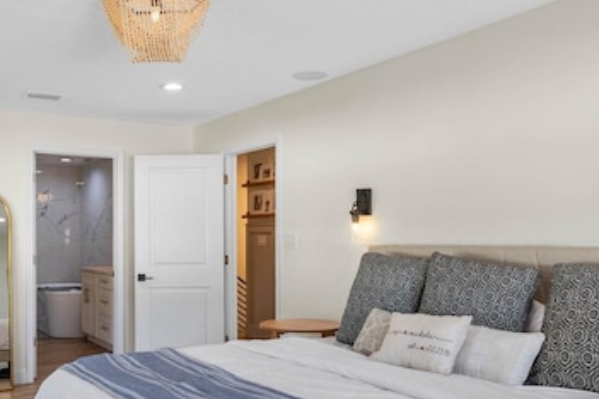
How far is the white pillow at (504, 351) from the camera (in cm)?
268.8
